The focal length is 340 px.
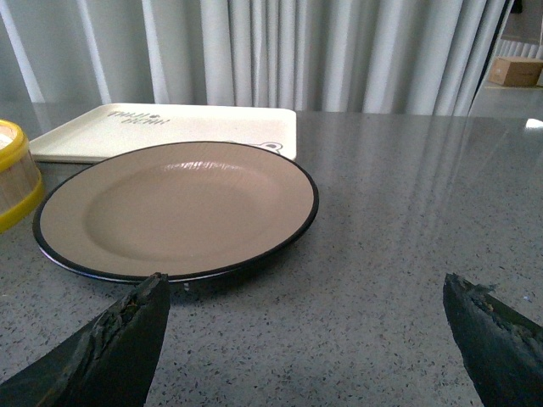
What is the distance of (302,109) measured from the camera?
2.346ft

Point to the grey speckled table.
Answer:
(408,211)

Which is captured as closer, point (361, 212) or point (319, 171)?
point (361, 212)

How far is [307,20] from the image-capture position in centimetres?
61.9

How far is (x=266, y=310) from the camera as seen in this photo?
0.776ft

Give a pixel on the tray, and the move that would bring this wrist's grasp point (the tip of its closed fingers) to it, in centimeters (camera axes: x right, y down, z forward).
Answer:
(161, 131), offset (-19.7, -15.4, 47.9)

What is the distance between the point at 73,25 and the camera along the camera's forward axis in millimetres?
668

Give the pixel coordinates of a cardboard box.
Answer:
[517,72]

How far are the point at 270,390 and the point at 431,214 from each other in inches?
10.17

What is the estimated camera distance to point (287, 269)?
0.275 m

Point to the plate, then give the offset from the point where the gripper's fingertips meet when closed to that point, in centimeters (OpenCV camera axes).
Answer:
[170,208], offset (-10.3, -2.2, 22.0)

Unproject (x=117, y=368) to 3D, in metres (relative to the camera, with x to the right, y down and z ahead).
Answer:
(-0.033, 0.035, 0.073)

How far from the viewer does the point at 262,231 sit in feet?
0.864

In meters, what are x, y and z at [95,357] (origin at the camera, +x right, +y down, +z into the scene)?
(-0.035, 0.029, 0.066)

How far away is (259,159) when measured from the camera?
35.4 centimetres

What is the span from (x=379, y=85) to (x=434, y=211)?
0.413 metres

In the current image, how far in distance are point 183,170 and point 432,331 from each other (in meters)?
0.274

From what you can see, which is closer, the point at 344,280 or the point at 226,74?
the point at 344,280

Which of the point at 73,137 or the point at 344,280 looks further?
the point at 73,137

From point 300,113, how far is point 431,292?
0.508 m

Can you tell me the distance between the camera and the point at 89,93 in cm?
75.1
